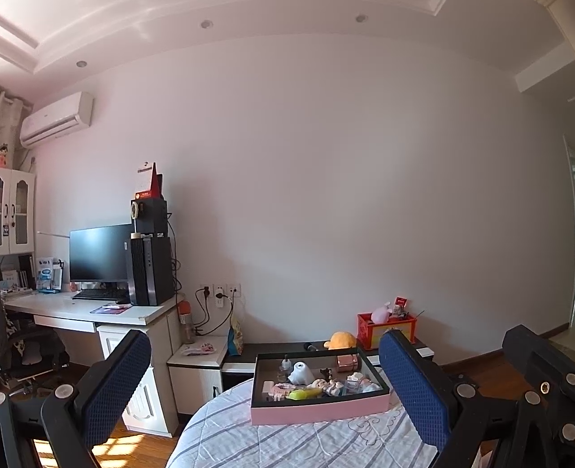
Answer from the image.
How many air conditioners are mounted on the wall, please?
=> One
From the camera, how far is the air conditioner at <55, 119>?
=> 1.46 meters or so.
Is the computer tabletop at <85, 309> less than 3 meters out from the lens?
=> yes
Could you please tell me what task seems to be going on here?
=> Sorting or picking up small toys
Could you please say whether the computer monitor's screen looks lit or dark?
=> Dark
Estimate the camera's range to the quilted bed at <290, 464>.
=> Close to 0.32 meters.
